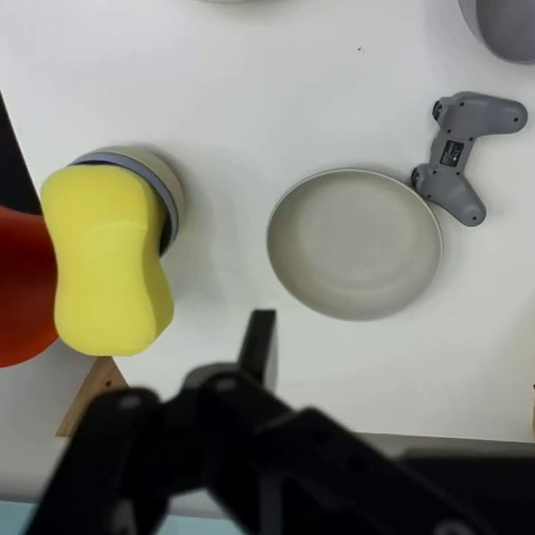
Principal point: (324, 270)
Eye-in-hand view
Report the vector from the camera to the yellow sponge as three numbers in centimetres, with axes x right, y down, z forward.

(-24.8, -1.0, 62.3)

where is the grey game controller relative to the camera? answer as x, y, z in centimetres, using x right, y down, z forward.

(14.7, -13.5, 62.9)

